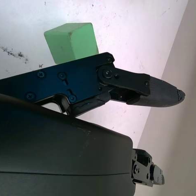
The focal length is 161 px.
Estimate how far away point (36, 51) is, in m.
0.215
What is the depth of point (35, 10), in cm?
20.2
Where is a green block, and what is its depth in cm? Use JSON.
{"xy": [72, 41], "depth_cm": 19.9}
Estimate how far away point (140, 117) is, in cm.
61.6
